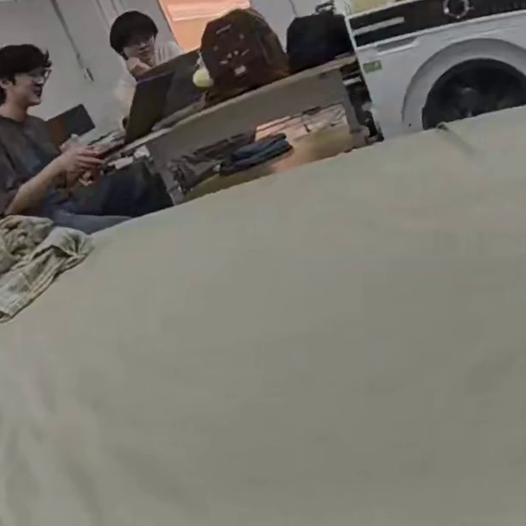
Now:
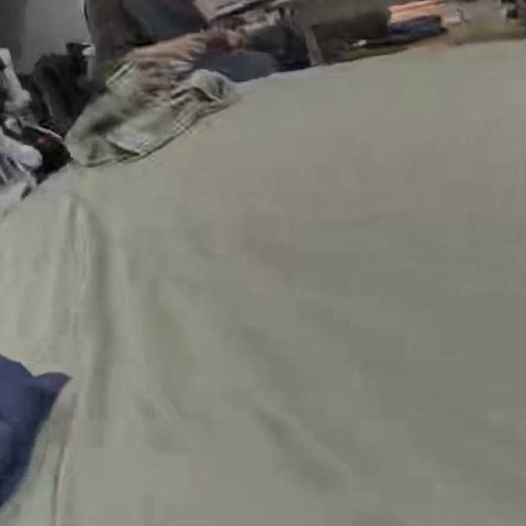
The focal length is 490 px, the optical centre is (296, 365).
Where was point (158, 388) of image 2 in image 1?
[16, 517]
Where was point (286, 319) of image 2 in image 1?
[101, 453]
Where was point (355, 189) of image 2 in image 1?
[162, 336]
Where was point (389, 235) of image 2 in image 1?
[178, 374]
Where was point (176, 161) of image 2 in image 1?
[41, 316]
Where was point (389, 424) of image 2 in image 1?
[158, 521]
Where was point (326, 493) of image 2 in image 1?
out of view
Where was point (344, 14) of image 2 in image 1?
[197, 146]
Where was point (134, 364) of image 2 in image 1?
[0, 502]
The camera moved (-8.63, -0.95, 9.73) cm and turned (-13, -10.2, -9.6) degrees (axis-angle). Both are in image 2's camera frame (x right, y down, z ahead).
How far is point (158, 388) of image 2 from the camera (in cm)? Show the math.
Same point in image 1: (16, 517)
Lens distortion: too large to triangulate
Depth ~ 30.3 cm
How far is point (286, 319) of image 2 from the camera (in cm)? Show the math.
Same point in image 1: (101, 453)
Lens distortion: too large to triangulate
Depth ~ 30.9 cm
